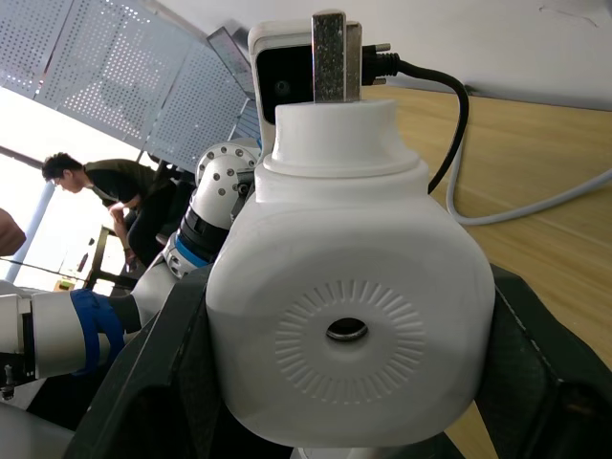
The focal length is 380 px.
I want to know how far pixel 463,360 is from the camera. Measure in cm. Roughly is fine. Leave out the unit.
7

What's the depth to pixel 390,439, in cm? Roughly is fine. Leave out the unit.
8

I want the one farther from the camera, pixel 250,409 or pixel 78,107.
pixel 78,107

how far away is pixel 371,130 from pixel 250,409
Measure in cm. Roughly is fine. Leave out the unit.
6

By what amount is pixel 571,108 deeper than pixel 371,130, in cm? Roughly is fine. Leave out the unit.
26

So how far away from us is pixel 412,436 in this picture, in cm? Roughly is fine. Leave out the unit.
8

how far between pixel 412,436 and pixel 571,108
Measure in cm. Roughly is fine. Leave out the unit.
36

